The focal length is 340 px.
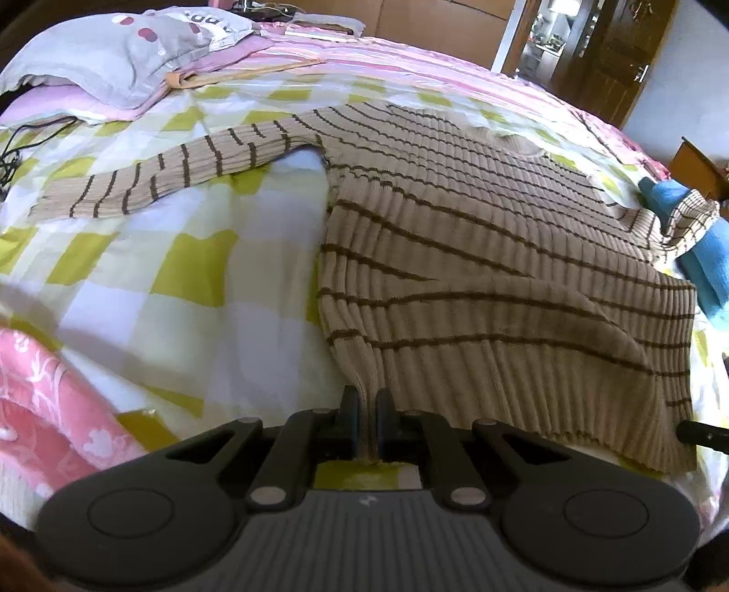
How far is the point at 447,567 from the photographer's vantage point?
4.2cm

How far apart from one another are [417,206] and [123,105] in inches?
16.14

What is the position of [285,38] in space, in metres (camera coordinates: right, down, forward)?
(-0.250, -0.852, 0.763)

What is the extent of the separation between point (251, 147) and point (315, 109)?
0.159 metres

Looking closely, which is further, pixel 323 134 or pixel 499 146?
pixel 499 146

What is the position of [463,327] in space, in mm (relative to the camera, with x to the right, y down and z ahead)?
(56, 6, 191)

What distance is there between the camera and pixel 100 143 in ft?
0.894

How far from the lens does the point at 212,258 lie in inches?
8.06

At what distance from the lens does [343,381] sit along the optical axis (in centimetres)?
17.0

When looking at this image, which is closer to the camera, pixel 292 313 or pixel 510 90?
pixel 292 313

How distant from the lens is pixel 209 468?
2.57 inches

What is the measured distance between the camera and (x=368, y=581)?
4.0 cm

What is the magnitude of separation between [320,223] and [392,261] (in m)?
0.065

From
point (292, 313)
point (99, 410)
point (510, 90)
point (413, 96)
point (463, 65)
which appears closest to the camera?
point (99, 410)

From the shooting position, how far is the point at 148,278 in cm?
18.8

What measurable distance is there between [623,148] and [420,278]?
1246mm

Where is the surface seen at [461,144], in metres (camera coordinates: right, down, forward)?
(0.114, -0.208, 0.362)

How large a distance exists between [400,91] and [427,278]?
460 millimetres

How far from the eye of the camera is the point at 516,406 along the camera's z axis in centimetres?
17.1

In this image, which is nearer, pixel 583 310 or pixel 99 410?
pixel 99 410

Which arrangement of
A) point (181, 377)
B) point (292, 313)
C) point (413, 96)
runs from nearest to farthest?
1. point (181, 377)
2. point (292, 313)
3. point (413, 96)

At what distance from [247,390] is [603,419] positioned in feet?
0.720

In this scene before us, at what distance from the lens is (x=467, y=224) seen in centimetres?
24.4
